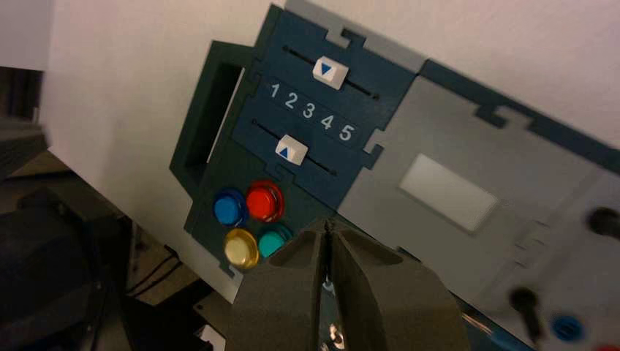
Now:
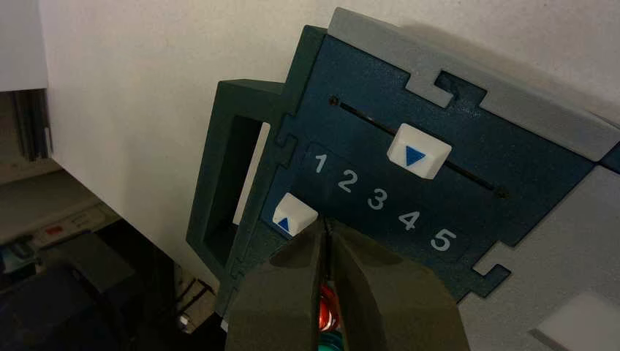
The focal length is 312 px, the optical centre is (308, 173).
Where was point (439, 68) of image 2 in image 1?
[342, 27]
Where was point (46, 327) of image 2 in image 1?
[37, 239]
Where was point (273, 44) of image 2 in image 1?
[250, 38]
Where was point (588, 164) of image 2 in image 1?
[412, 76]
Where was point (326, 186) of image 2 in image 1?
[278, 106]
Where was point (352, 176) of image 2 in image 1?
[294, 97]
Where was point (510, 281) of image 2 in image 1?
[383, 154]
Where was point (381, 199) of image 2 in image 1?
[311, 110]
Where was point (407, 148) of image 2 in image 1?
[322, 64]
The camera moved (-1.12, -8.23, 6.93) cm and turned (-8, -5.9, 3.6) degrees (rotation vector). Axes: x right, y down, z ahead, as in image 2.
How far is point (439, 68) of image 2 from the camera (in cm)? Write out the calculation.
Match in image 1: (342, 27)
Lens distortion: small
Without the rotation = (342, 27) rotated by (8, 5.9, -3.6) degrees = (368, -36)
Shift in y = -36 - 68 = -104 px
Pixels from centre = -36 - 173 = -209 px
Depth = (focal length × move down - pixels from centre × move ahead) / shift = (312 × (-8.23) - (-209) × 6.93) / (-104) = (-2567.76 - (-1448.37)) / (-104) = -1119.39 / (-104) = 10.8 cm
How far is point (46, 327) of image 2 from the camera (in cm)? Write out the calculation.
Match in image 1: (37, 239)
Lens distortion: small
Without the rotation = (37, 239) rotated by (8, 5.9, -3.6) degrees = (97, 205)
Shift in y = 205 - 327 = -122 px
Pixels from centre = 205 - 173 = 32 px
Depth = (focal length × move down - pixels from centre × move ahead) / shift = (312 × (-8.23) - 32 × 6.93) / (-122) = (-2567.76 - 221.76) / (-122) = -2789.52 / (-122) = 22.9 cm
